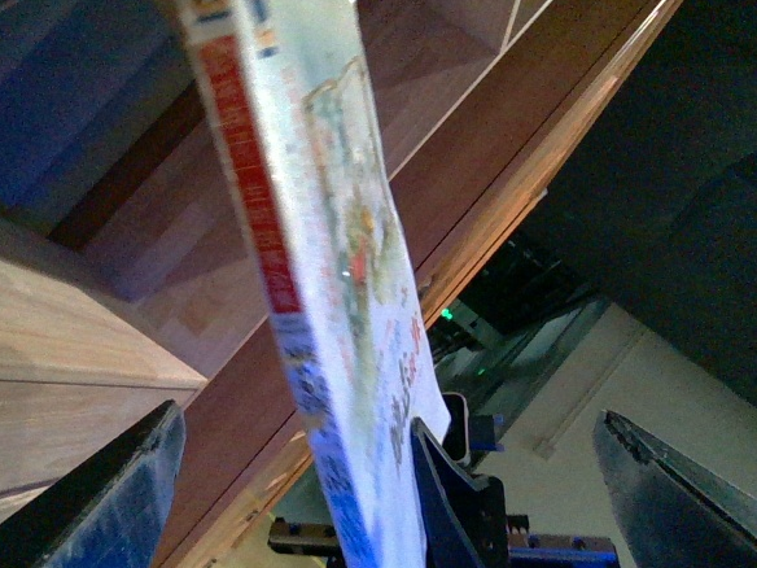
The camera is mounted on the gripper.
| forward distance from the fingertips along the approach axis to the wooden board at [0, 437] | 23.8 centimeters |
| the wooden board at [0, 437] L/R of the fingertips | left |
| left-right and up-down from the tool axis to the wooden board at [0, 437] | 28.9 centimeters to the left, 22.8 centimeters down |
